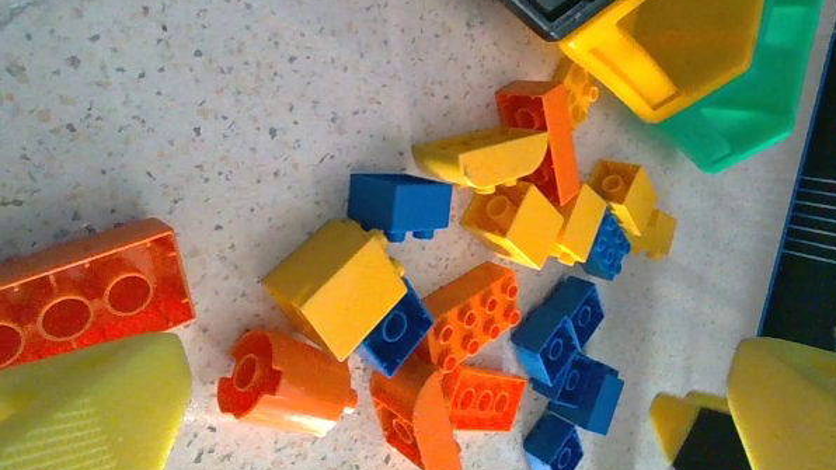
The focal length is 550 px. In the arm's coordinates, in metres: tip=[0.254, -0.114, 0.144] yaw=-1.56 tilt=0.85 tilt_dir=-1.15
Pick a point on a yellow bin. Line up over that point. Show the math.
Yellow bin: at (678, 37)
Going straight down, the gripper lands at: (176, 217)
Offset right in the picture ≈ 0.299 m
Offset up in the picture ≈ 0.070 m
Picture right, in the arm's axes = (cos(yaw), sin(yaw)) = (cos(-1.56), sin(-1.56)) = (0.011, -1.000)
Picture up, in the arm's axes = (-sin(yaw), cos(yaw)) = (1.000, 0.011)
Move = offset right × picture right + offset up × picture up = 0.299 × (0.011, -1.000) + 0.070 × (1.000, 0.011) = (0.073, -0.298) m
Target = tip + move = (0.254, -0.114) + (0.073, -0.298) = (0.327, -0.412) m
Distance to move = √(0.073² + (-0.298)²) = 0.307 m
Lined up to begin with (within 0.02 m)? 0.307 ≥ 0.02, so no
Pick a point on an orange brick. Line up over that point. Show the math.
Orange brick: at (474, 309)
Going straight down, the gripper lands at: (176, 217)
Offset right in the picture ≈ 0.129 m
Offset up in the picture ≈ -0.068 m
Picture right, in the arm's axes = (cos(yaw), sin(yaw)) = (cos(-1.56), sin(-1.56)) = (0.011, -1.000)
Picture up, in the arm's axes = (-sin(yaw), cos(yaw)) = (1.000, 0.011)
Move = offset right × picture right + offset up × picture up = 0.129 × (0.011, -1.000) + (-0.068) × (1.000, 0.011) = (-0.067, -0.130) m
Target = tip + move = (0.254, -0.114) + (-0.067, -0.130) = (0.187, -0.244) m
Distance to move = √((-0.067)² + (-0.130)²) = 0.146 m
Lined up to begin with (within 0.02 m)? 0.146 ≥ 0.02, so no
